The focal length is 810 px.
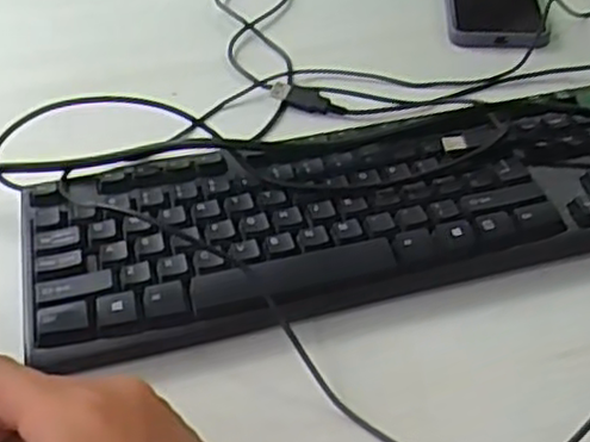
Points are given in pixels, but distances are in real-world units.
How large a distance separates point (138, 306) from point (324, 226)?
10.8 cm

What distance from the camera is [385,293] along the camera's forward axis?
1.375 ft

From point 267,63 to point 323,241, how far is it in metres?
0.227

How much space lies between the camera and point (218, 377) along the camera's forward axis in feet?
1.291

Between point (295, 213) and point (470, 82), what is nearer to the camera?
point (295, 213)

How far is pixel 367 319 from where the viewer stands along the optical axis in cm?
41.6

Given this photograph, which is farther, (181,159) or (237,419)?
(181,159)

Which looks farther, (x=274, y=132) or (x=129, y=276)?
(x=274, y=132)

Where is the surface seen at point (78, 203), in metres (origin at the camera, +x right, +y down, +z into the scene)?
(-0.122, -0.010, 0.462)

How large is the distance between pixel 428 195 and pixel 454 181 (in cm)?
2.0

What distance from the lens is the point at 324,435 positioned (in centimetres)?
36.5

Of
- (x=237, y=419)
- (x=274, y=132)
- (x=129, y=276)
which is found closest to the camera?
(x=237, y=419)

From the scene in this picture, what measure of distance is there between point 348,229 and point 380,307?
0.048 metres

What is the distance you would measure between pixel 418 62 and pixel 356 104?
95 millimetres

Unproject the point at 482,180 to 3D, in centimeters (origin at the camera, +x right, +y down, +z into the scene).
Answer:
(10.9, -2.4, 46.4)

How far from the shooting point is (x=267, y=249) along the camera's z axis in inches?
16.94

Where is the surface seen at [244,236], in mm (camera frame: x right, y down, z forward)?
(-27, 8, 438)

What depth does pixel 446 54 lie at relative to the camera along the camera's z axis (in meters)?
0.634

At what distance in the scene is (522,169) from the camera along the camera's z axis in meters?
0.470

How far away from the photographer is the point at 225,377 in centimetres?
39.3

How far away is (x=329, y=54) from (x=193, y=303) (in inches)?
11.97

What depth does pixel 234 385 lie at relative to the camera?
389mm

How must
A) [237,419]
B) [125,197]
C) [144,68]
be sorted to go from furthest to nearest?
[144,68] → [125,197] → [237,419]
